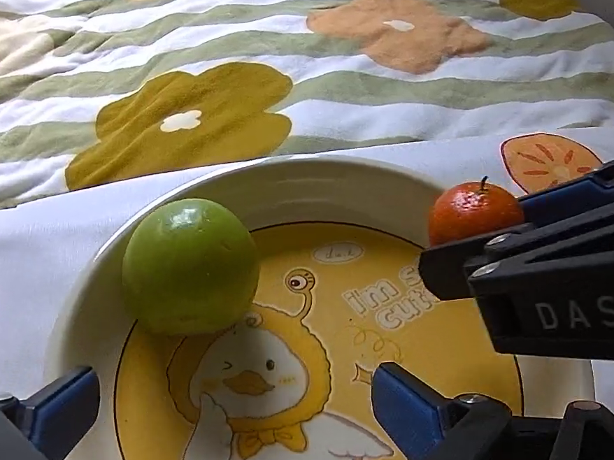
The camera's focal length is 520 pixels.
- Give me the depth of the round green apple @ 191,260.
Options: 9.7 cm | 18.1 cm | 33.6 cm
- 18.1 cm
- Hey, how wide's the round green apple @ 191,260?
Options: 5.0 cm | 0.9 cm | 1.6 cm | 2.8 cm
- 5.0 cm
